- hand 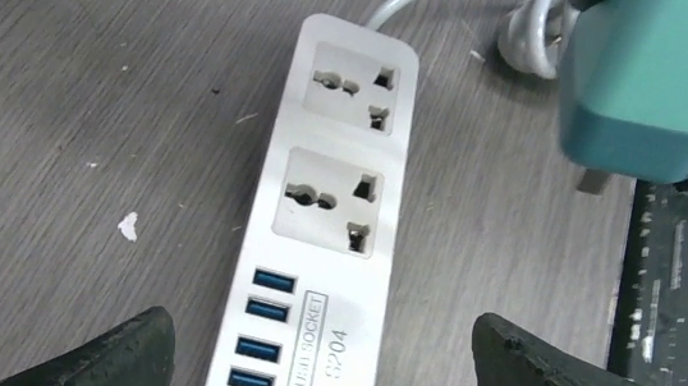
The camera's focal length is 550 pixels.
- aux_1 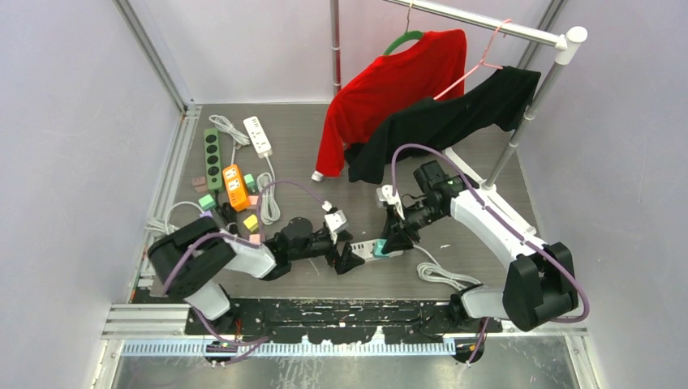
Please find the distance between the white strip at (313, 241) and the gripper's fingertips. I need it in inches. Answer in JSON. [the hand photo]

{"result_in": 1.4}

